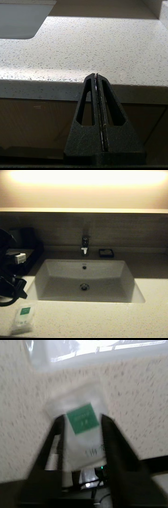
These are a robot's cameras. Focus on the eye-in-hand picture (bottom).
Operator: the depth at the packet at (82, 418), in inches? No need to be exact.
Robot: 7 inches.
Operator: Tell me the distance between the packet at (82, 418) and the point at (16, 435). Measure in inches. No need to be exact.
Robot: 3 inches.
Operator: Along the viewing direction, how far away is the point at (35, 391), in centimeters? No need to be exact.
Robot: 18 centimeters.
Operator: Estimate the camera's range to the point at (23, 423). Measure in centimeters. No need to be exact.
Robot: 19 centimeters.
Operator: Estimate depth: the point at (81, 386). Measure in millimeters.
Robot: 187 millimeters.
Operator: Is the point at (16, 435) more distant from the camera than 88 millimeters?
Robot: Yes.
